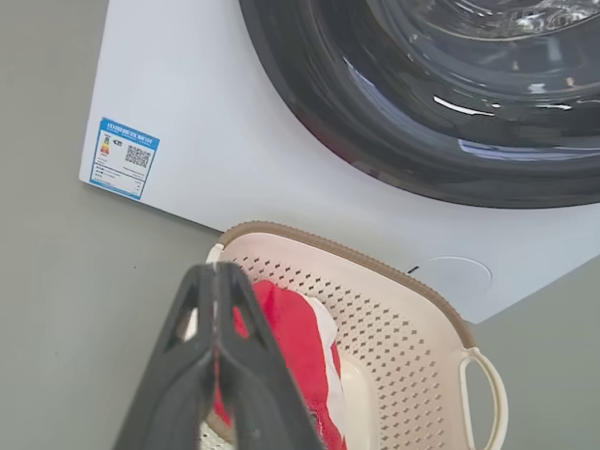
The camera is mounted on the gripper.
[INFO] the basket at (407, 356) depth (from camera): 539 millimeters.
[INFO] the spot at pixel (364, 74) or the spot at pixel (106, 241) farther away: The spot at pixel (106, 241).
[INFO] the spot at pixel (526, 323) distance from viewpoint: 778 millimeters.
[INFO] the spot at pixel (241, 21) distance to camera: 380 millimeters.
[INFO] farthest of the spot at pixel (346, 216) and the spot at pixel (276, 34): The spot at pixel (346, 216).
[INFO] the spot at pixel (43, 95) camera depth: 613 millimeters.
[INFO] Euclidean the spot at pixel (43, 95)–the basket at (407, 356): 584 millimeters.
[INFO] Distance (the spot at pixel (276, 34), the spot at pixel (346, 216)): 250 millimeters.
